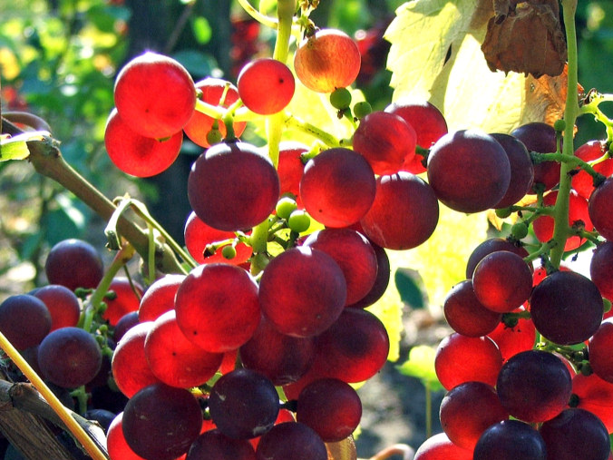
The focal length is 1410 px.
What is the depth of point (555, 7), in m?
0.317
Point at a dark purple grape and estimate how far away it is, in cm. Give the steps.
Location: (567, 308)
Edge pixels: (547, 276), (586, 339)
Size in pixels = √((586 − 547)² + (339 − 276)²) = 74 px
Physical size ≈ 1.5 cm
Depth = focal length × physical size ÷ size in pixels = 1410 × 1.5 ÷ 74 = 28.6 cm
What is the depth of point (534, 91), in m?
0.341
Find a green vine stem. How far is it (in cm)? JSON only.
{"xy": [31, 377], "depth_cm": 29.0}
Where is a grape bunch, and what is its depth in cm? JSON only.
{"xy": [547, 337], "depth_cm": 28.7}
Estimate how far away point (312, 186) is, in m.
0.261
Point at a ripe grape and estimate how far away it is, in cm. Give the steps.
Location: (233, 186)
Edge pixels: (187, 185), (279, 188)
Size in pixels = √((279 − 187)² + (188 − 185)²) = 92 px
Physical size ≈ 1.7 cm
Depth = focal length × physical size ÷ size in pixels = 1410 × 1.7 ÷ 92 = 26.1 cm
